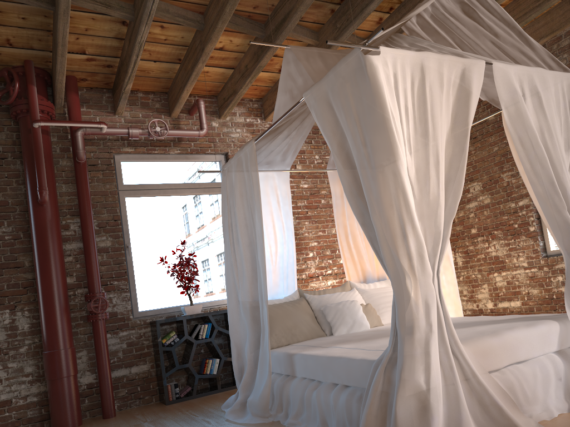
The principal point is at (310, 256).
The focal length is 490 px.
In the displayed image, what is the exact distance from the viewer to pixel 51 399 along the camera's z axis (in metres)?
4.43

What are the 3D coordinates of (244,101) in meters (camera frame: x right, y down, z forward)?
(-0.81, -1.90, 6.04)

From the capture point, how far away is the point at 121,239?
5.14 m

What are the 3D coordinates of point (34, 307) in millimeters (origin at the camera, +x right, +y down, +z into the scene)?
(-2627, 496, 4690)

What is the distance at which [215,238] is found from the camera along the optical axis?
573cm

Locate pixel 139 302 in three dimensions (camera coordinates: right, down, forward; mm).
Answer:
(-1805, 500, 5237)

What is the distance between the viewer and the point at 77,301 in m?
4.87

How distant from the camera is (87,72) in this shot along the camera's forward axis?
16.0ft

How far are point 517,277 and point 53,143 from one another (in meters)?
5.40

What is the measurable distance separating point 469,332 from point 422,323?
0.87m

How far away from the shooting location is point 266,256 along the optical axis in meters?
4.50

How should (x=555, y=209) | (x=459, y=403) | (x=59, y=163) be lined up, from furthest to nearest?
(x=59, y=163) → (x=555, y=209) → (x=459, y=403)

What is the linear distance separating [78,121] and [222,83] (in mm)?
1694

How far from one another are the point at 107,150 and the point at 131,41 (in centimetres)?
136

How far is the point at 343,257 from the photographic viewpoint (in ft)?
16.3

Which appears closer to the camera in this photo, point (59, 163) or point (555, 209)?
point (555, 209)

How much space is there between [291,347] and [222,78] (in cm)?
324

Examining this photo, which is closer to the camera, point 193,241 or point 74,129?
point 74,129

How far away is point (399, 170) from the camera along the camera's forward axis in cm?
242

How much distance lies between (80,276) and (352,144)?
3476 millimetres

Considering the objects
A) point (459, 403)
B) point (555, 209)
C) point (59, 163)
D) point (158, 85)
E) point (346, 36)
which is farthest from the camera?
point (158, 85)

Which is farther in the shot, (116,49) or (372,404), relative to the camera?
(116,49)

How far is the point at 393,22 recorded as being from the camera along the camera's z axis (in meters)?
4.78
